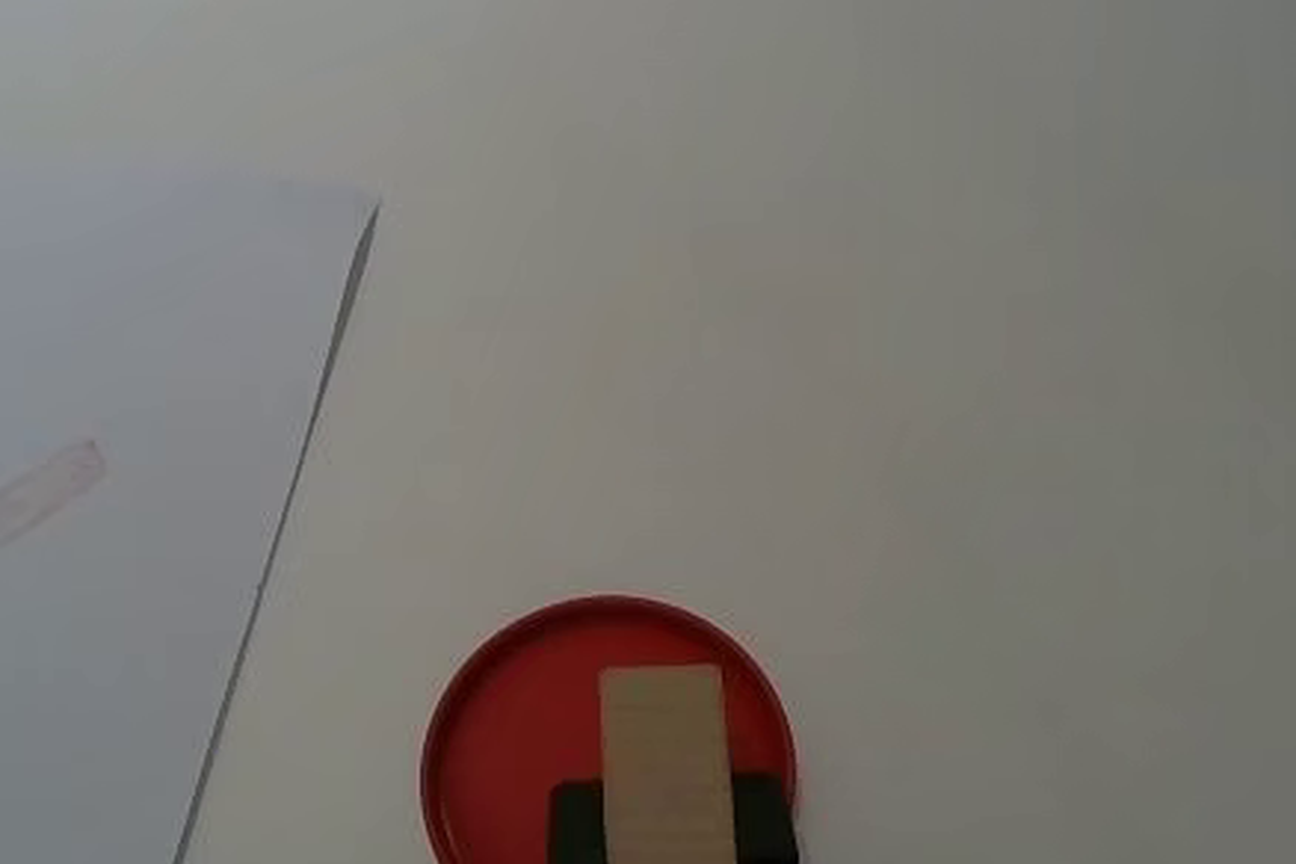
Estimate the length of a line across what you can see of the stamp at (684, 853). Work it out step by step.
Actual span ≈ 1.8 cm
Edges: (604, 857), (734, 852)
Apparent span = sqrt((734 - 604)^2 + (857 - 852)^2) = 130 px
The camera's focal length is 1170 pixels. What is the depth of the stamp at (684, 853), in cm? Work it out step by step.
Depth = focal length * actual span / apparent span = 1170 * 1.8 / 130 = 16.2 cm
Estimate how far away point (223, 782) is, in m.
0.213
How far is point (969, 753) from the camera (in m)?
0.213
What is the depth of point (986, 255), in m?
0.261
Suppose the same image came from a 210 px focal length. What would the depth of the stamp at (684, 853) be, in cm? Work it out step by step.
Depth = focal length * actual span / apparent span = 210 * 1.8 / 130 = 2.9 cm
